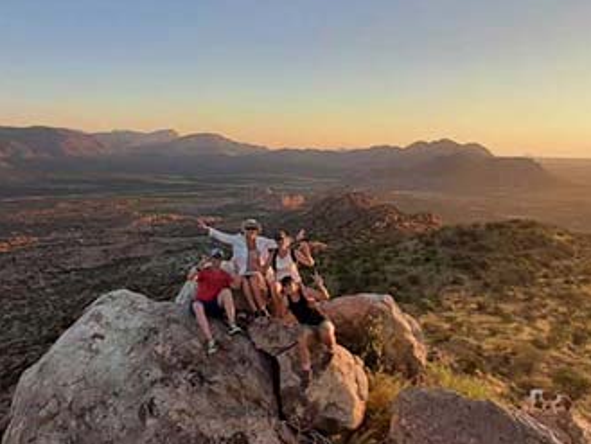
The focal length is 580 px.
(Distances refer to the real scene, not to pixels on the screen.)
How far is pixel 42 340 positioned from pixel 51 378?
2544 centimetres

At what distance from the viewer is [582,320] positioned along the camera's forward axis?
22.7m

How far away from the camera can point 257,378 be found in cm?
792

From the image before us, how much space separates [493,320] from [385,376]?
13.7 m

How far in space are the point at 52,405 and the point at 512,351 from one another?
15227 millimetres

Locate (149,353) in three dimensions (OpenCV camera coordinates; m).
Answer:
(-2.02, 1.82, 7.77)

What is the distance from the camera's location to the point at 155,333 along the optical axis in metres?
8.08

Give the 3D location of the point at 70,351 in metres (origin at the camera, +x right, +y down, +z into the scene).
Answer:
(-3.20, 1.85, 7.92)

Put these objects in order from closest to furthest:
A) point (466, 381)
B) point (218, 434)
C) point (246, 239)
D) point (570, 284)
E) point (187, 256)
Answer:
point (218, 434), point (246, 239), point (466, 381), point (570, 284), point (187, 256)

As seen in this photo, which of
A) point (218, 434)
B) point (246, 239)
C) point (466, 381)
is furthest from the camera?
point (466, 381)

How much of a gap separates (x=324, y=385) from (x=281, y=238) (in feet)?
7.69

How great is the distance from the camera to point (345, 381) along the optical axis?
317 inches

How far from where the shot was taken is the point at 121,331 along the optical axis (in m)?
8.14

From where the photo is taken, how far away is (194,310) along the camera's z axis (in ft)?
27.0

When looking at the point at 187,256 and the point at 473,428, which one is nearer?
the point at 473,428

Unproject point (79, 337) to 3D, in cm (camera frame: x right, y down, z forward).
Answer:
(-316, 169, 816)

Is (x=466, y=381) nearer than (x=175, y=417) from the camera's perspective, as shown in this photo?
No

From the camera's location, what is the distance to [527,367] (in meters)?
17.5

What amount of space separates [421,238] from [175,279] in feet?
74.9

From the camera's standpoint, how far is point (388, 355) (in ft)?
32.7

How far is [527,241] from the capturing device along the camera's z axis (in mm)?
33056

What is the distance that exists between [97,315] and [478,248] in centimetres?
2618
